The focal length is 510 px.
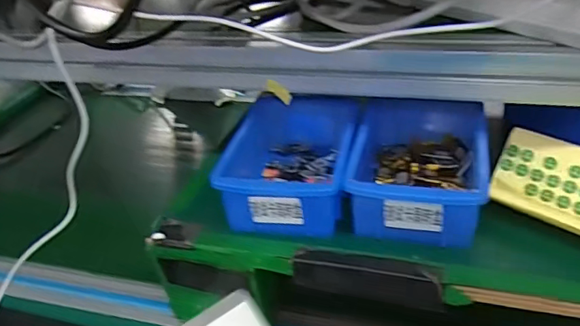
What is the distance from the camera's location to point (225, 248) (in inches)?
15.43

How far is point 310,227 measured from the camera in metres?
0.38

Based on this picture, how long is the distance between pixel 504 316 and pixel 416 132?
0.18 meters

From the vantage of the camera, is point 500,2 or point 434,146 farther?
point 434,146

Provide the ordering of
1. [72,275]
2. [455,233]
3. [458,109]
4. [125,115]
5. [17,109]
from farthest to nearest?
[125,115] → [17,109] → [72,275] → [458,109] → [455,233]

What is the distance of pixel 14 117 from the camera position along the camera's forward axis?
885 millimetres

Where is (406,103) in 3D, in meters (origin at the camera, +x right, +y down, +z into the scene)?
(0.109, -0.055, 0.475)

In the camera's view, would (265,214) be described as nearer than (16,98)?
Yes

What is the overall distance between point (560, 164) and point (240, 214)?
0.24m

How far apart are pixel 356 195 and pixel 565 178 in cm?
16.0

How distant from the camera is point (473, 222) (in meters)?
0.36

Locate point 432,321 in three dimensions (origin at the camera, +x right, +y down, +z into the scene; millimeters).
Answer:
(130, 145, 465)

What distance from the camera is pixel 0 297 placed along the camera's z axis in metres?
0.47

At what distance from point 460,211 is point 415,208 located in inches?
1.28

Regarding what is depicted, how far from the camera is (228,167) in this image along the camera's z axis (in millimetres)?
393

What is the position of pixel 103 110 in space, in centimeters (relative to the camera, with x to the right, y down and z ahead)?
(-34.8, -9.8, 94.5)

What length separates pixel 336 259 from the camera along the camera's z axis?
0.37 metres

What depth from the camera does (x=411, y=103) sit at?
0.48m

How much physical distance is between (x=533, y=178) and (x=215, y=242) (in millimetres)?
253

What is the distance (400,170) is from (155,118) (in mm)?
720

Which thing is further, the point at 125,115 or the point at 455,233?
the point at 125,115

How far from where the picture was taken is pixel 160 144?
1.09 meters

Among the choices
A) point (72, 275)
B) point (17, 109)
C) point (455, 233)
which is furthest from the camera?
point (17, 109)
